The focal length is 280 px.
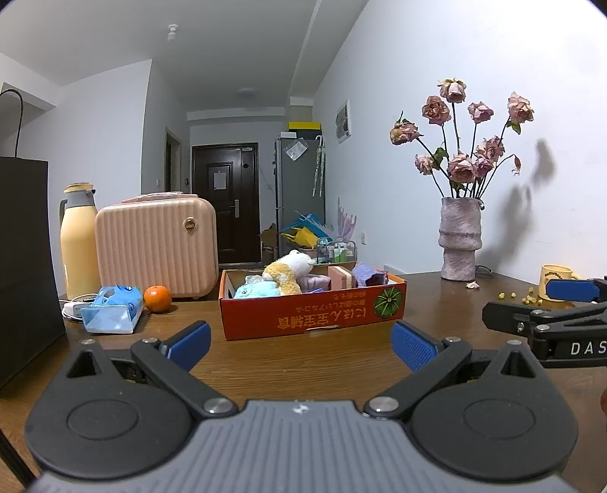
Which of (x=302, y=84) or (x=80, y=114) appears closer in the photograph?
(x=80, y=114)

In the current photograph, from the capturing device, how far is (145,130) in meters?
2.46

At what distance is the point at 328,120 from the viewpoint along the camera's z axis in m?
2.90

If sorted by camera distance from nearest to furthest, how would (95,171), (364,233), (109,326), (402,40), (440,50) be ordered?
(109,326) < (440,50) < (402,40) < (364,233) < (95,171)

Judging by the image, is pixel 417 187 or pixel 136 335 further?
pixel 417 187

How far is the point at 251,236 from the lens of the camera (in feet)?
16.23

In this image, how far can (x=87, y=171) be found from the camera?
2.31 meters

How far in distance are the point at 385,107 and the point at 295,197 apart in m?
1.80

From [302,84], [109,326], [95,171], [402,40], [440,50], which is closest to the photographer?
[109,326]

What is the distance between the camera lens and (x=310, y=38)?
2108 millimetres

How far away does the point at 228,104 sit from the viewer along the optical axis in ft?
13.34

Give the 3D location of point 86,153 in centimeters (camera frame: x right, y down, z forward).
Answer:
(-232.8, -108.3, 226.7)

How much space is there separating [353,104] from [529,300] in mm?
2086

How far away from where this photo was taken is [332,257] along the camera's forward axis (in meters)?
2.22

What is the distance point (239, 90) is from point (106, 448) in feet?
14.06

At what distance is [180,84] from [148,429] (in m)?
4.10

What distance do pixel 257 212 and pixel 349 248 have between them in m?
2.93

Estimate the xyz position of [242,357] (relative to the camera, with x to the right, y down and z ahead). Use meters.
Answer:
(-0.085, 0.149, 0.380)

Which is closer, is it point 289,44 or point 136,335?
point 136,335

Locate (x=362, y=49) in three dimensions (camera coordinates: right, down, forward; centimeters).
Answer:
(46.2, -156.8, 173.7)

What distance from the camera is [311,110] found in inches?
145.14

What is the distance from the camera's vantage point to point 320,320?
0.46 meters

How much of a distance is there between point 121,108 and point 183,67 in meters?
0.88
